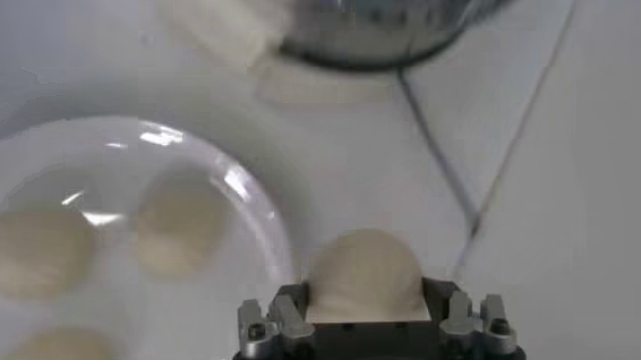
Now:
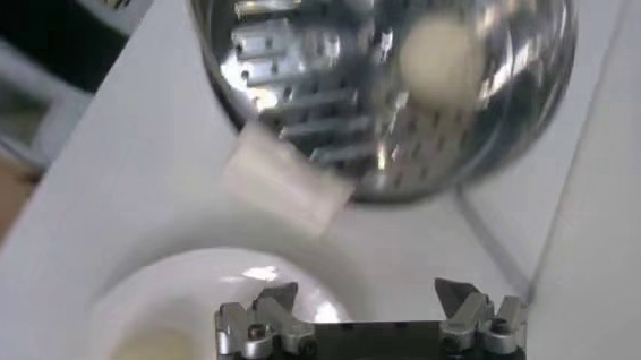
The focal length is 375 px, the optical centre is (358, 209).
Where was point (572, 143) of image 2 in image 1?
[534, 79]
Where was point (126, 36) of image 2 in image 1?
out of view
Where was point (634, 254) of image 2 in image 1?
[577, 199]
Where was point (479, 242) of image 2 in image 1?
[431, 165]
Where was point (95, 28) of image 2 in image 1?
out of view
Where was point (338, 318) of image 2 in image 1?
[271, 220]
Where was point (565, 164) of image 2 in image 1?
[525, 99]
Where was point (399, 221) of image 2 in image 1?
[349, 128]
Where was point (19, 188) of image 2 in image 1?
out of view
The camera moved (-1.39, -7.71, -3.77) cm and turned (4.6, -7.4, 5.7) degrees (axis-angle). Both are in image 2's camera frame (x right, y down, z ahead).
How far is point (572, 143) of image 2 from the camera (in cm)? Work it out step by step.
Same point in image 1: (534, 79)
Lens distortion: small
With the camera's turn undone = (534, 79) rotated by (-4.6, 7.4, -5.7) degrees = (578, 84)
Disparity in y = 84 − 143 = -59 px
Pixels from centre = 84 − 209 = -125 px
Depth = (focal length × move down − pixels from centre × move ahead) / disparity = (375 × (-7.71) − (-125) × (-3.77)) / (-59) = (-2891.25 − 471.25) / (-59) = -3362.5 / (-59) = 57.0 cm
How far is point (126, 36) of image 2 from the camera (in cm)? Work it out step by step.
Same point in image 1: out of view, so can't triangulate
Estimated depth ≈ 88.9 cm
